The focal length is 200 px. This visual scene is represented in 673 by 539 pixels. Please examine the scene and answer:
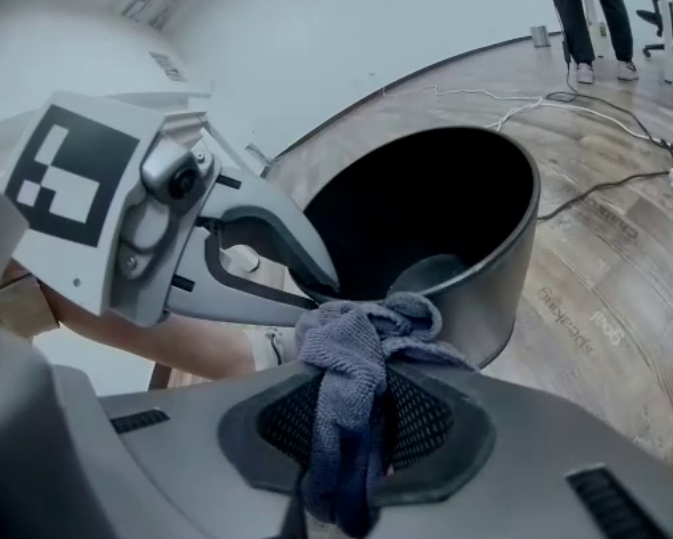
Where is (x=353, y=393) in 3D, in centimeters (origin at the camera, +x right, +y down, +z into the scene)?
(0.6, 5.2, 7.7)

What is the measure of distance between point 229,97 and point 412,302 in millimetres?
3403

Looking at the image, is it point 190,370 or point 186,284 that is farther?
point 190,370

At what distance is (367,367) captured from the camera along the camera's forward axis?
0.083 meters

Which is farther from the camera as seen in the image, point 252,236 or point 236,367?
point 236,367

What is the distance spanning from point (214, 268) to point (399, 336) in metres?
0.107

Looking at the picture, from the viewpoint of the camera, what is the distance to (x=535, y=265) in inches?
9.44

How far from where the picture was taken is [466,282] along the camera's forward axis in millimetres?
92

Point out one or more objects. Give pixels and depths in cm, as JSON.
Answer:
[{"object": "blue-grey cloth", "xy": [366, 342], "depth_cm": 8.8}]

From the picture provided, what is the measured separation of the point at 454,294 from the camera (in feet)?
0.317

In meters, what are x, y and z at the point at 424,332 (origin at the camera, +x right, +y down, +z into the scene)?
(0.044, 0.033, 0.094)

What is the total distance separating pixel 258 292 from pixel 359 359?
0.231ft

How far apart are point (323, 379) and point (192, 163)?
0.119 m

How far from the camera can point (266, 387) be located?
7.0cm

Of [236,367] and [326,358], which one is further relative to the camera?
[236,367]

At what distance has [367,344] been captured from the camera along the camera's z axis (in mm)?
88

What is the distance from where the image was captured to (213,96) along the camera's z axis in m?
1.987

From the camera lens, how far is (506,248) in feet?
0.282
